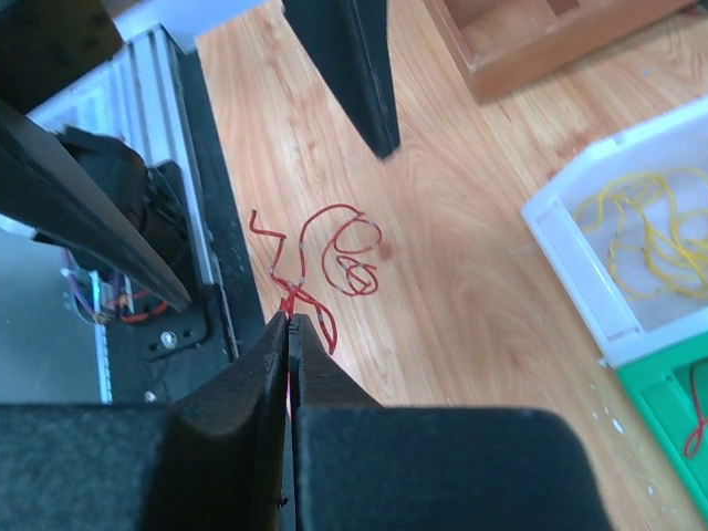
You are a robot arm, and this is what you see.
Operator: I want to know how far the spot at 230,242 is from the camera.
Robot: Maybe 450 millimeters.
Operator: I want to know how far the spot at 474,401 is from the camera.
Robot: Maybe 341 millimeters.
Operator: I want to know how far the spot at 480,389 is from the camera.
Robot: Maybe 343 millimeters.
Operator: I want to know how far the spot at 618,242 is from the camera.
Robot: Maybe 350 millimeters.
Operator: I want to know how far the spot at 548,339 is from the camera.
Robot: Maybe 344 millimeters.
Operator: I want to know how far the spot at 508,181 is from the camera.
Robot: Maybe 390 millimeters.
